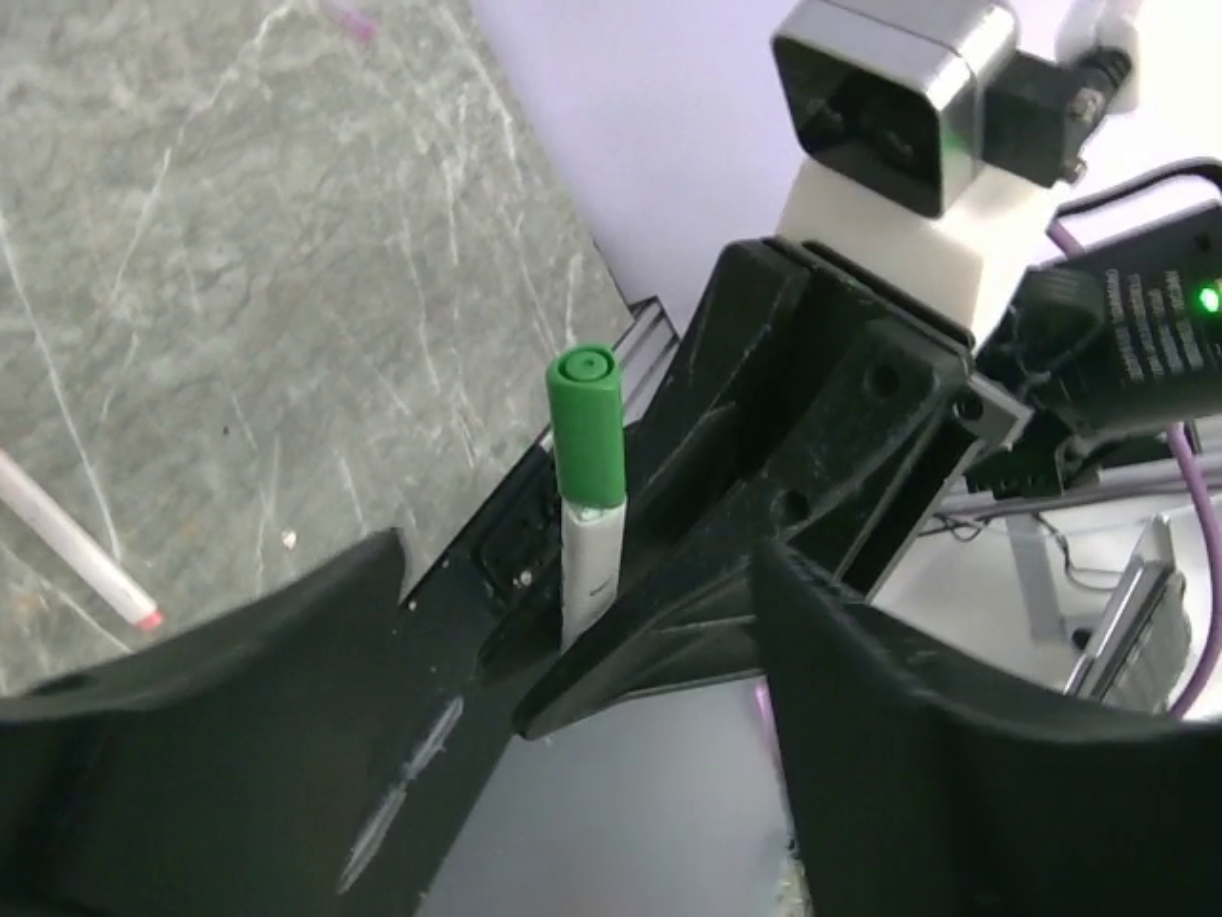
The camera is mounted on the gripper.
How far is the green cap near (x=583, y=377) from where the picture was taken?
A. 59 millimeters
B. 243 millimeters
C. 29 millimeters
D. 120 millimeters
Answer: D.
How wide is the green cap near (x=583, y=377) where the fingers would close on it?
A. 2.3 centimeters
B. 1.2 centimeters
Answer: B.
